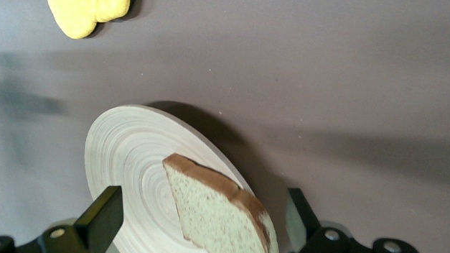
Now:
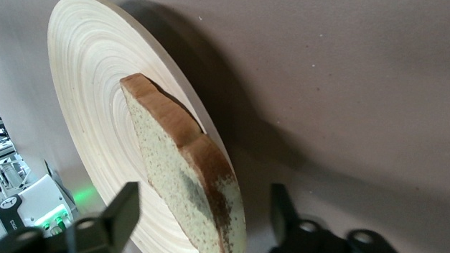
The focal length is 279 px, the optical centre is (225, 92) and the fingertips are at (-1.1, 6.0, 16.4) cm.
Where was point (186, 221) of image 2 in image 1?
out of view
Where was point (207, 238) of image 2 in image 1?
out of view
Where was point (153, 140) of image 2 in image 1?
[199, 200]
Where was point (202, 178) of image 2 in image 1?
[251, 216]
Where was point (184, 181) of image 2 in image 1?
[233, 223]
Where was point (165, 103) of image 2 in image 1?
[207, 172]
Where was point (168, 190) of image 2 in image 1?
[211, 237]
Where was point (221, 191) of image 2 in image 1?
[262, 222]
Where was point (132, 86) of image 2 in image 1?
[176, 164]
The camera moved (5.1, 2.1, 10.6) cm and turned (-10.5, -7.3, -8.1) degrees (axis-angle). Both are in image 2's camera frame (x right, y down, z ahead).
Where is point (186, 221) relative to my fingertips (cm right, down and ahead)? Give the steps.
Same point in image 1: out of view, so can't triangulate
Estimated depth ~ 19.6 cm
Right of the camera = (x - centre x) * depth / focal length = (186 - 225) * 19.6 / 279 = -2.7 cm
Down from the camera = (y - centre y) * depth / focal length = (221 - 92) * 19.6 / 279 = 9.1 cm
From the fingertips = (right, down, depth) - fingertips = (-2.7, 9.1, 19.6) - (-1.1, 6.0, 16.4) = (-1.6, 3.1, 3.2) cm
If I closed now, would that point be between the fingertips? no
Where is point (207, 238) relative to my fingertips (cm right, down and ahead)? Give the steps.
Same point in image 1: out of view, so can't triangulate
Estimated depth ~ 16.8 cm
Right of the camera = (x - centre x) * depth / focal length = (207 - 225) * 16.8 / 279 = -1.1 cm
Down from the camera = (y - centre y) * depth / focal length = (238 - 92) * 16.8 / 279 = 8.8 cm
From the fingertips = (right, down, depth) - fingertips = (-1.1, 8.8, 16.8) - (-1.1, 6.0, 16.4) = (0.0, 2.8, 0.4) cm
If I closed now, would that point be between the fingertips? no
